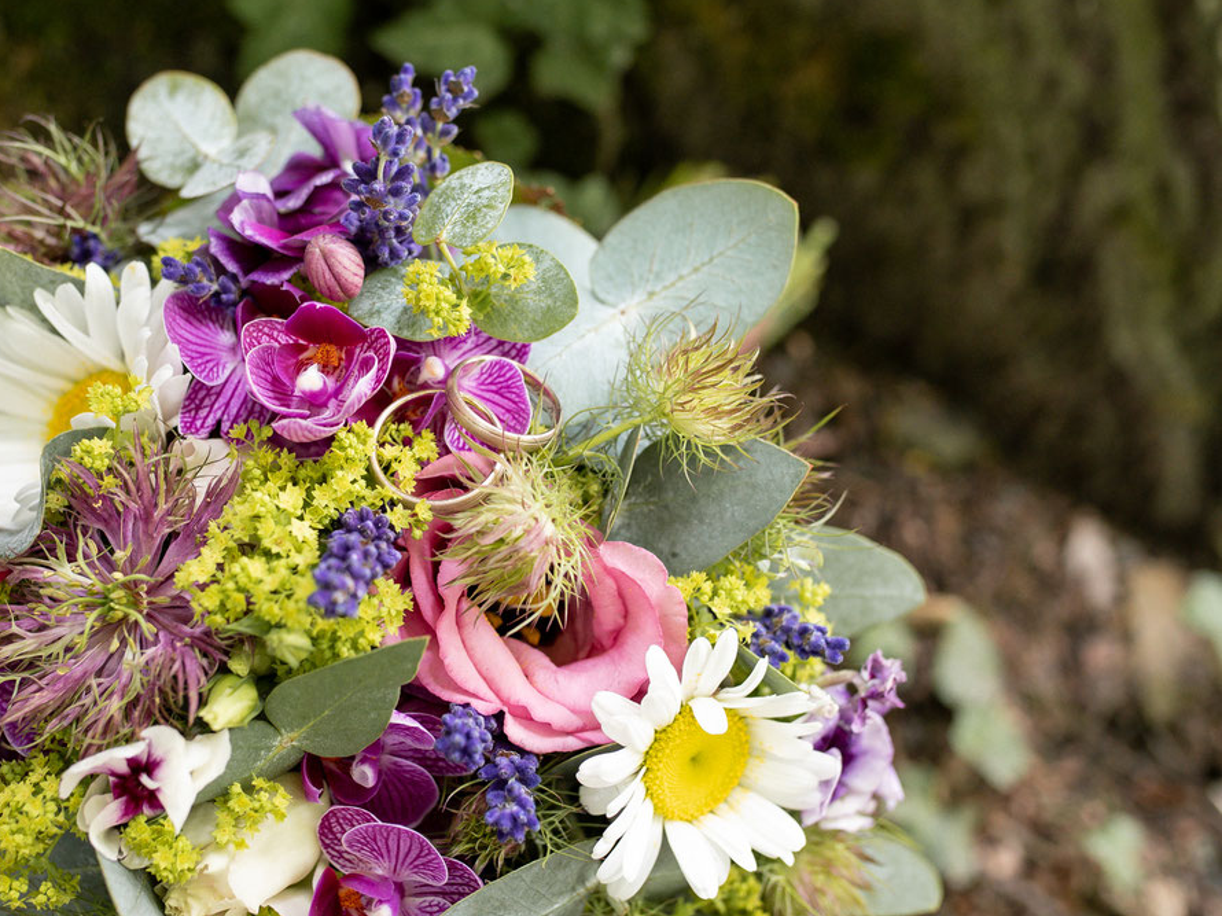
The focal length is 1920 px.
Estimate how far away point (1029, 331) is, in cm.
73.7
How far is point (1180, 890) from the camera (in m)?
0.68
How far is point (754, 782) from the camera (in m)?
0.39
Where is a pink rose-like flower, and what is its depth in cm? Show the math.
Position in the image: (559, 658)
Edge pixels: (404, 635), (685, 636)
Size in the image = √((685 − 404)² + (636 − 635)²) = 281 px
Real size ≈ 5.7 cm
Distance from the camera = focal length × real size / size in the image = 1920 × 5.7 / 281 = 38.9 cm
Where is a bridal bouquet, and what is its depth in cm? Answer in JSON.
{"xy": [359, 625], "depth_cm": 36.8}
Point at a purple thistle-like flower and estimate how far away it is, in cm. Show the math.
Position in the image: (106, 610)
Edge pixels: (22, 749), (179, 456)
Size in the image = √((179 − 22)² + (749 − 456)²) = 332 px
Real size ≈ 6.6 cm
Distance from the camera = focal length × real size / size in the image = 1920 × 6.6 / 332 = 38.2 cm
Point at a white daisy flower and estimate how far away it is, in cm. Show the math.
Position in the image: (703, 771)
Edge pixels: (602, 861), (806, 691)
Size in the image = √((806 − 602)² + (861 − 691)²) = 266 px
Real size ≈ 5.4 cm
Distance from the camera = focal length × real size / size in the image = 1920 × 5.4 / 266 = 39.0 cm
